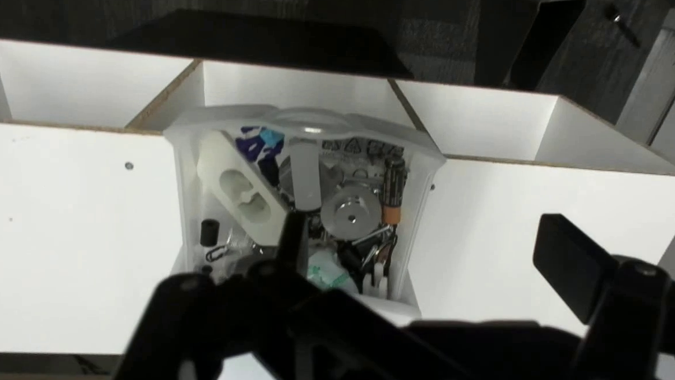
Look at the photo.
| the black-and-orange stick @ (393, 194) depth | 290 millimetres |
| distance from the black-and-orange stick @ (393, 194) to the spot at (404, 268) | 63 millimetres |
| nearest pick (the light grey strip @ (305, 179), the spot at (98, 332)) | the light grey strip @ (305, 179) |
